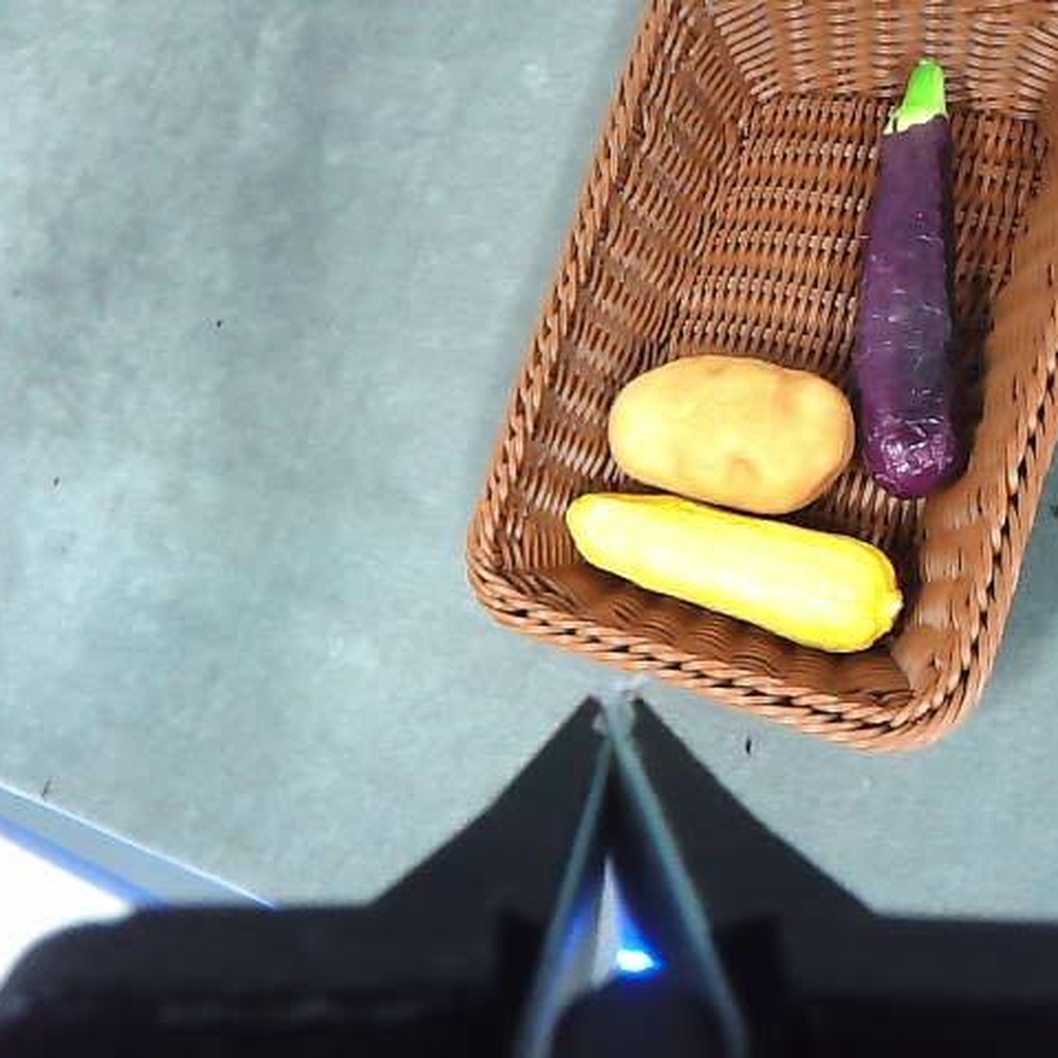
Question: Teleop here, how wide is the purple eggplant so I can set the jaws?
Answer: Looks like 3.0 centimeters.

Question: how big is the purple eggplant lengthwise
Answer: That's around 15.5 centimeters.

Question: Which sits closer to the camera, the basket or the purple eggplant, in this frame?
Answer: It's the purple eggplant.

